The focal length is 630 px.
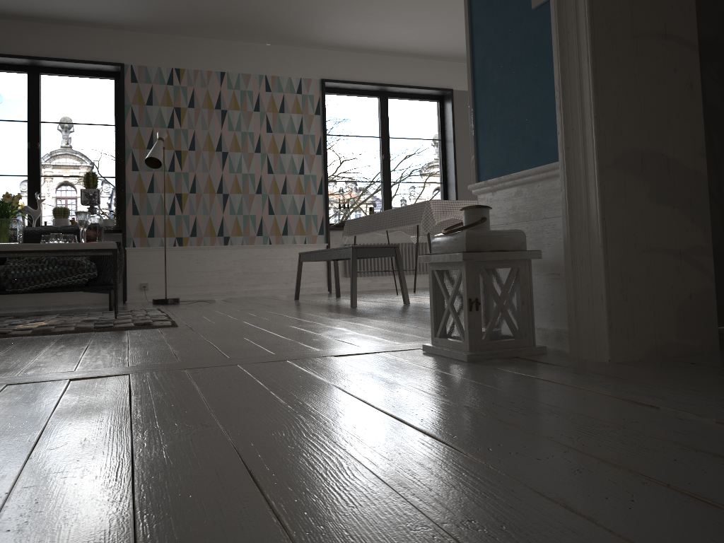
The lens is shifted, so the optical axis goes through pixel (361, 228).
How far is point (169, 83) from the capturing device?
7063 millimetres

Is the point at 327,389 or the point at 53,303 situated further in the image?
the point at 53,303

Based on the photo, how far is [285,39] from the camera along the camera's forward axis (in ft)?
24.1

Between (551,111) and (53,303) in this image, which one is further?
(53,303)

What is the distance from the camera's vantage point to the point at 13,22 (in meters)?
6.55

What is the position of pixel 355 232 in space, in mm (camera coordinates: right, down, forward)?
(-60, 35, 6211)

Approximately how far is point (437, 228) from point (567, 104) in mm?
4474

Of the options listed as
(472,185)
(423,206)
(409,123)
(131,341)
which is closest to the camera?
(472,185)

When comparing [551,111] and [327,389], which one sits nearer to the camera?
[327,389]

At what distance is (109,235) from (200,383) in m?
5.86

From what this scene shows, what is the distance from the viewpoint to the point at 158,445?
3.50 feet

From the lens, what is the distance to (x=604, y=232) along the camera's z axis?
177 cm

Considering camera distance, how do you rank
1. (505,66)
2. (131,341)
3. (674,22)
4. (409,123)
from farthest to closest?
(409,123), (131,341), (505,66), (674,22)

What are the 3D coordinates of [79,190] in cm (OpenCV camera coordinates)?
(-1585, -214, 3509)

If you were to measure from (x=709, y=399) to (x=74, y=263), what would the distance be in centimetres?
481

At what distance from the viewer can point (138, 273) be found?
6799mm

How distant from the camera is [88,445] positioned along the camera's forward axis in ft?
3.55

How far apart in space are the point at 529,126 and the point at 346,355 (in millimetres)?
987

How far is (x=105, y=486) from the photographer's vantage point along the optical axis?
86 centimetres

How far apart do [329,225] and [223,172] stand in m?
1.47

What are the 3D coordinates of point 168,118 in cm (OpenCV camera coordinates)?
(-217, -124, 703)

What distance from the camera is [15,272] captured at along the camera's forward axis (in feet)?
15.9

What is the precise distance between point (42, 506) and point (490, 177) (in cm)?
187
